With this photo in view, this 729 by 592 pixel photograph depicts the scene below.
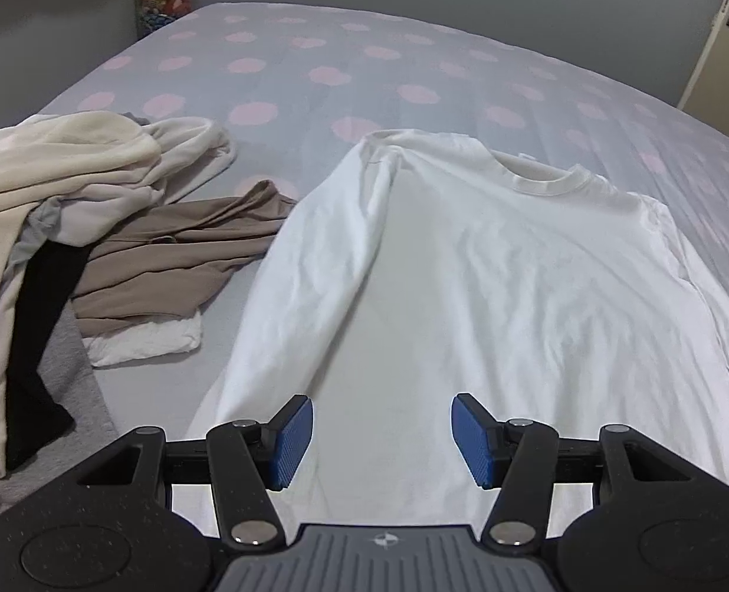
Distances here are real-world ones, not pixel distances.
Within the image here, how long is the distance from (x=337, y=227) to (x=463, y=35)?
2.653ft

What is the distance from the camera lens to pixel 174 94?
0.562m

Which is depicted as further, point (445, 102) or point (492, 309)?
point (445, 102)

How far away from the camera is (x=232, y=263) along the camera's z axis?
374mm

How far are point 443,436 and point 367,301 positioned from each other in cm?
12.4

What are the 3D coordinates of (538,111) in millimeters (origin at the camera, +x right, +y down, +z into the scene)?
(296, -319, 665)

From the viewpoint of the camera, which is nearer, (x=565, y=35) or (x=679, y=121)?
(x=679, y=121)

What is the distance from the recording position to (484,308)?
14.40 inches

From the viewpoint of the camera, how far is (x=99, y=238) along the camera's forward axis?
1.111ft

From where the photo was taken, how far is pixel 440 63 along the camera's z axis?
2.407ft

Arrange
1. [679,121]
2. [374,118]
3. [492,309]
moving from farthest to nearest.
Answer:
[679,121] → [374,118] → [492,309]

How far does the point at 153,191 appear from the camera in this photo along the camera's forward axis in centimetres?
38.7

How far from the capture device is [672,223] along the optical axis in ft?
1.592

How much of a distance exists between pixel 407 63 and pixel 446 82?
0.288 feet

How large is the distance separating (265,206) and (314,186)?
6.1 cm

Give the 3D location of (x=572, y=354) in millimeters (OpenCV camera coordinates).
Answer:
(180, 51, 346)

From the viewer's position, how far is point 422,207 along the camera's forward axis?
43.6 centimetres

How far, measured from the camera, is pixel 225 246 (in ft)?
1.238

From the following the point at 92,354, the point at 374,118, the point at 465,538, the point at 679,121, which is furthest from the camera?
the point at 679,121

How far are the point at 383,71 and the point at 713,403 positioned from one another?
2.225ft

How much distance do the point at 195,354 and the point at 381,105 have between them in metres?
0.439

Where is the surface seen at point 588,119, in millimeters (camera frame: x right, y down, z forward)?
(414, -331, 690)

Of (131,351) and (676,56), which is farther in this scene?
(676,56)
